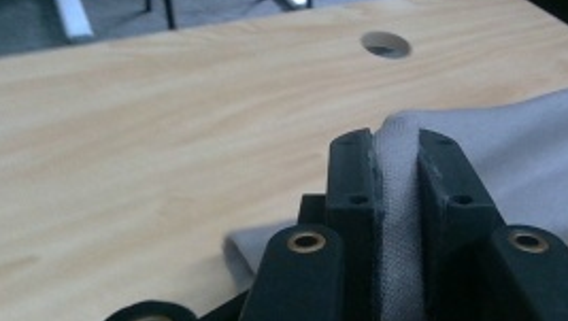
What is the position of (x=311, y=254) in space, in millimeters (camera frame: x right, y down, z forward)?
(4, 14, 70)

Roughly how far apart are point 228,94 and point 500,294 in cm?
32.5

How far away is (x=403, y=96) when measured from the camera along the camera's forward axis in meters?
0.38

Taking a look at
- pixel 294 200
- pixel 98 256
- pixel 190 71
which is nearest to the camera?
pixel 98 256

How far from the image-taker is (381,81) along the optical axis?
15.65 inches

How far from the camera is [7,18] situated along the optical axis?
1629 millimetres

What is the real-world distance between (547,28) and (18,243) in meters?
0.54

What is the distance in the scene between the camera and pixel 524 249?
65mm

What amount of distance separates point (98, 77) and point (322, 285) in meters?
0.35

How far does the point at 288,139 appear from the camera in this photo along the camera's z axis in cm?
33.9

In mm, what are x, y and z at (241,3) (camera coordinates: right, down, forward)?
(-155, -593, 1768)

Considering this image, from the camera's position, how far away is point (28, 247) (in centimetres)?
26.6

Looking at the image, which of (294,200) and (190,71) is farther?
(190,71)

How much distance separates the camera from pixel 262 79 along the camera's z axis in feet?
1.27

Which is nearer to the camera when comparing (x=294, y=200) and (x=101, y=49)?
(x=294, y=200)

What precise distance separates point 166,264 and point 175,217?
32 mm

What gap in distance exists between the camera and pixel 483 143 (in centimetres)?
16.1

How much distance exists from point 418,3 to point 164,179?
365mm

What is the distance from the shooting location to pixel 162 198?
11.56 inches

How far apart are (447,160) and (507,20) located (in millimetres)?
500

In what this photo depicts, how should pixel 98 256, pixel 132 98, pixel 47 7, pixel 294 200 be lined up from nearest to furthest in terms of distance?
1. pixel 98 256
2. pixel 294 200
3. pixel 132 98
4. pixel 47 7

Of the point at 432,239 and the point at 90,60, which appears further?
the point at 90,60

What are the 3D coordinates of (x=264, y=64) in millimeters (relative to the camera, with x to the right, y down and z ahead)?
(-15, -83, 405)
